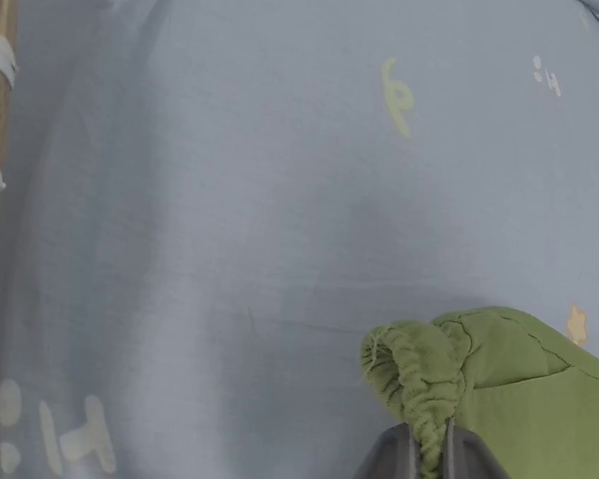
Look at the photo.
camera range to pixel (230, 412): 5.7 inches.
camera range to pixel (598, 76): 13.5 inches.
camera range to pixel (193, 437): 5.4 inches.
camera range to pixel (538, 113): 10.3 inches.
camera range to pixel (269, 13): 7.2 inches.
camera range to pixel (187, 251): 6.0 inches.
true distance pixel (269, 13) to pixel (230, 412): 7.5 inches.
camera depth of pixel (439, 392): 3.4 inches.
